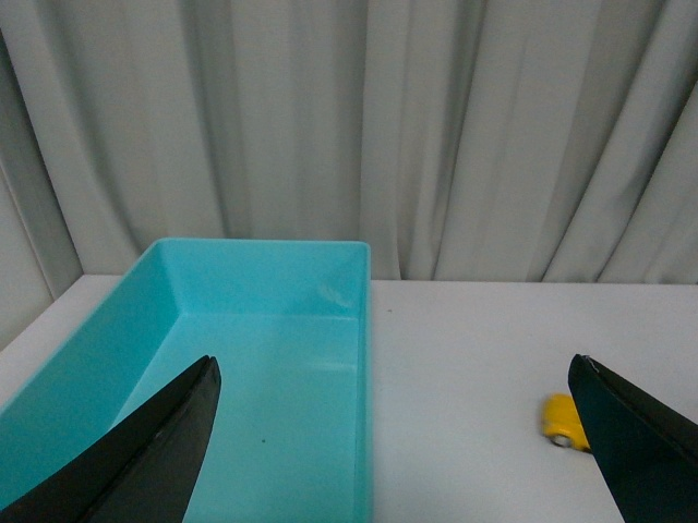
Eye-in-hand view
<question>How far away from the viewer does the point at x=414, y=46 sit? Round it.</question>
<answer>0.42 m</answer>
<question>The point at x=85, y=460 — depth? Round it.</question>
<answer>0.07 m</answer>
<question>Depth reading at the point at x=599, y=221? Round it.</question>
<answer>0.52 m</answer>
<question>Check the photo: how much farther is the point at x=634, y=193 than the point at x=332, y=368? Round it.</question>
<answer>0.07 m</answer>
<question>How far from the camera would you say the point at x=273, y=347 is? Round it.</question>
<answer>0.47 m</answer>
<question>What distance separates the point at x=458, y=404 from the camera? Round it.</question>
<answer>0.41 m</answer>
